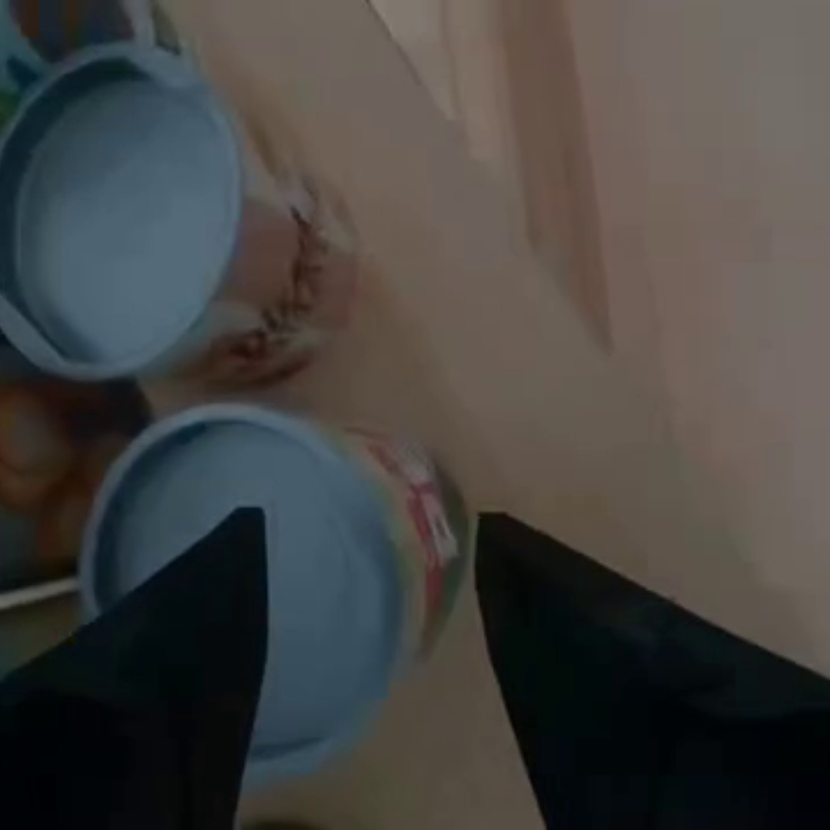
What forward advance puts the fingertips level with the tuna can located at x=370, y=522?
around 1.2cm
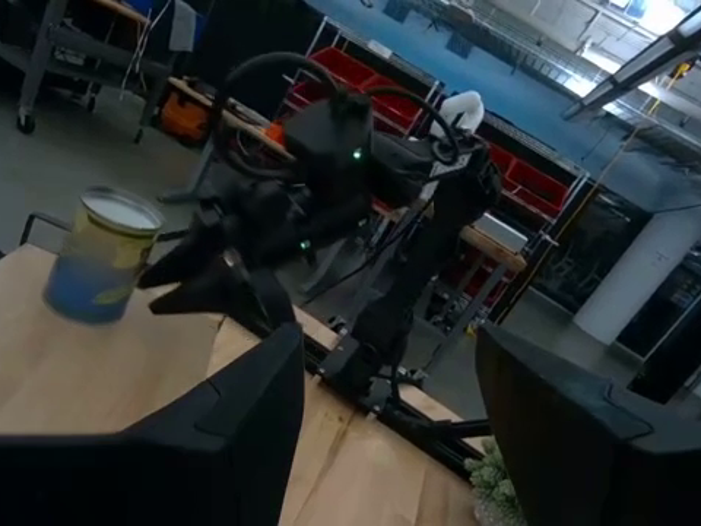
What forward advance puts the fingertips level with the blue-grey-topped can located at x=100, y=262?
around 26.0cm
